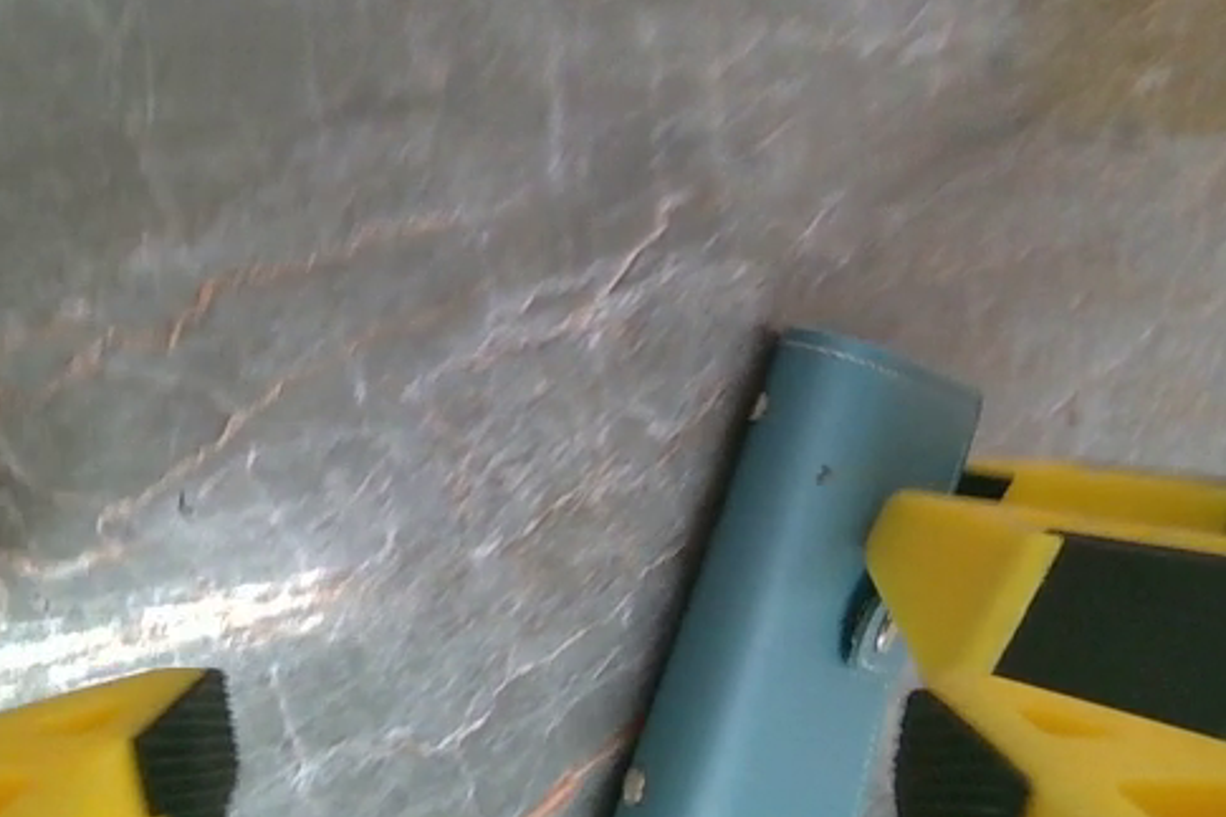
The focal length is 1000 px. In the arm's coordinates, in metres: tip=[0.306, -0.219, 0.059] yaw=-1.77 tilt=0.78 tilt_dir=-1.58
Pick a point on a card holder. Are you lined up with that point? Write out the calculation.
Card holder: at (789, 676)
Going straight down, the gripper lands at: (296, 533)
Gap right in the picture ~ 0.086 m
Gap up in the picture ~ -0.055 m
Picture right, in the arm's axes = (cos(yaw), sin(yaw)) = (cos(-1.77), sin(-1.77)) = (-0.198, -0.980)
Picture up, in the arm's axes = (-sin(yaw), cos(yaw)) = (0.980, -0.198)
Move = gap right * picture right + gap up * picture up = 0.086 * (-0.198, -0.980) + (-0.055) * (0.980, -0.198) = (-0.071, -0.073) m
Target = tip + move = (0.306, -0.219) + (-0.071, -0.073) = (0.235, -0.292) m
Distance to move = sqrt((-0.071)**2 + (-0.073)**2) = 0.102 m
Lined up (within 0.02 m)? 0.102 >= 0.02, so no
